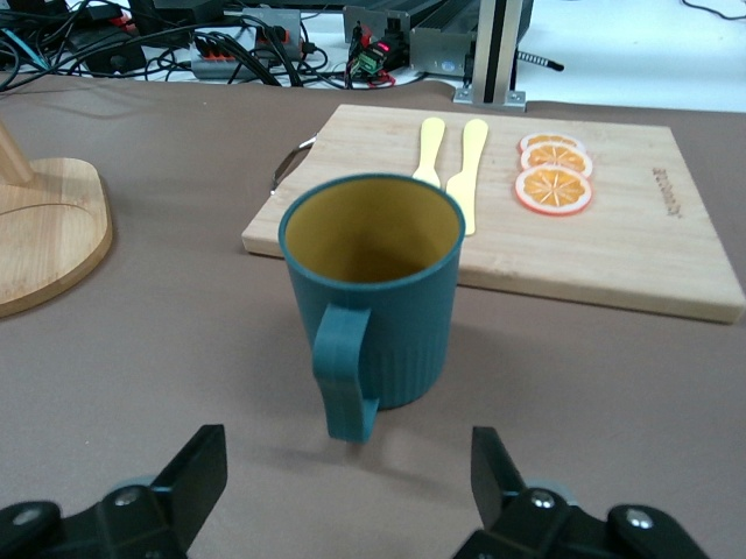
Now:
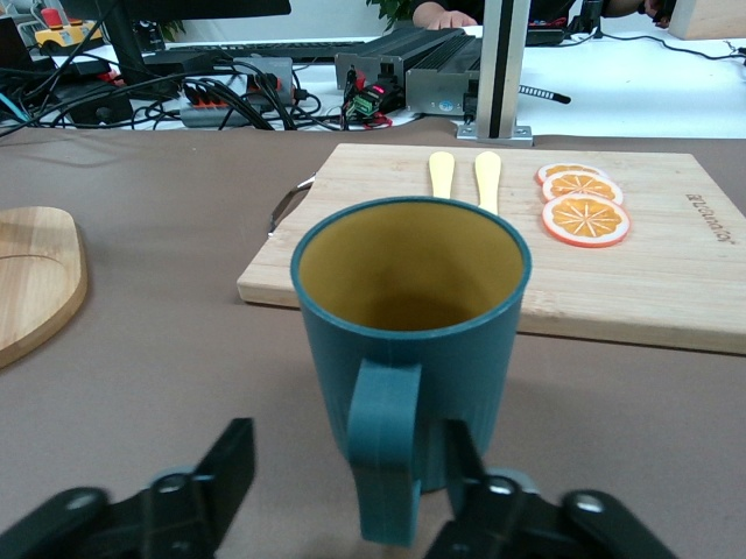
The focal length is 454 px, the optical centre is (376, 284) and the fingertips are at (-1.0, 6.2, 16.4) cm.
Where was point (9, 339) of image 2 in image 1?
[52, 277]
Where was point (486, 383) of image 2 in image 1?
[428, 326]
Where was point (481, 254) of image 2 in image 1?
[436, 224]
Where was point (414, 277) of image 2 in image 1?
[385, 238]
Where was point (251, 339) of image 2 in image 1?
[252, 284]
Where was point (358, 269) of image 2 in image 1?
[337, 231]
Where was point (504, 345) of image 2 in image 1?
[444, 296]
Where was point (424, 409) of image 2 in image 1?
[376, 343]
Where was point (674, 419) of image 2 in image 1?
[593, 364]
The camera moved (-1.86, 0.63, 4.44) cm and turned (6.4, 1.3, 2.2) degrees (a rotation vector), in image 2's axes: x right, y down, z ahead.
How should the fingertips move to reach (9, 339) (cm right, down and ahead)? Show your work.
In image 1: (52, 277)
Lens distortion: small
Without the rotation = (52, 277) rotated by (-6.4, -1.3, -2.2) degrees = (35, 341)
Shift in x = 35 − 9 = 26 px
Pixels from centre = 35 − 376 = -341 px
Depth = (focal length × move right − pixels from centre × move ahead) / shift = (454 × (-1.86) − (-341) × 4.44) / 26 = (-844.44 − (-1514.04)) / 26 = 669.6 / 26 = 25.8 cm
Right of the camera ≈ -21.2 cm
Down from the camera ≈ 3.1 cm
From the fingertips = (right, down, depth) − fingertips = (-21.2, 3.1, 25.8) − (-1.0, 6.2, 16.4) = (-20.2, -3.1, 9.4) cm
Between the fingers? no
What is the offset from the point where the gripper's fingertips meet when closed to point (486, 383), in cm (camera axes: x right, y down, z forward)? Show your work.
In image 1: (428, 326)
Lens distortion: small
Without the rotation = (428, 326) rotated by (-6.4, -1.3, -2.2) degrees = (421, 376)
Shift in x = 421 − 486 = -65 px
Pixels from centre = 421 − 376 = 45 px
Depth = (focal length × move right − pixels from centre × move ahead) / shift = (454 × (-1.86) − 45 × 4.44) / (-65) = (-844.44 − 199.8) / (-65) = -1044.24 / (-65) = 16.1 cm
Right of the camera = (x − centre x) × depth / focal length = (486 − 376) × 16.1 / 454 = 3.9 cm
Down from the camera = (y − centre y) × depth / focal length = (383 − 284) × 16.1 / 454 = 3.5 cm
From the fingertips = (right, down, depth) − fingertips = (3.9, 3.5, 16.1) − (-1.0, 6.2, 16.4) = (4.9, -2.7, -0.3) cm
Between the fingers? no
